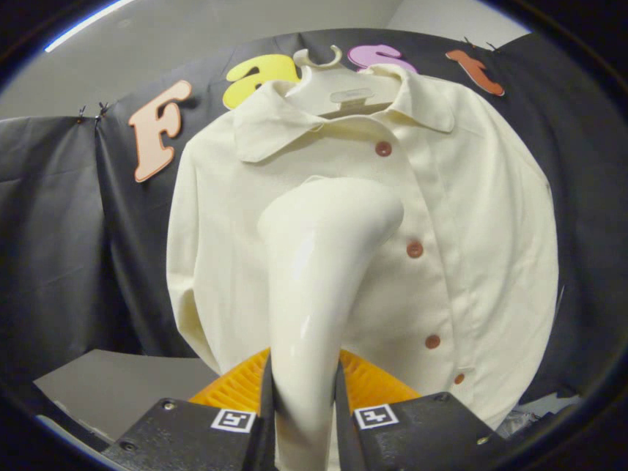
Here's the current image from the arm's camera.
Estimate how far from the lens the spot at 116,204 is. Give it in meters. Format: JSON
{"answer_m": 0.593}

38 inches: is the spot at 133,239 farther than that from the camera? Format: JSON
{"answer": false}

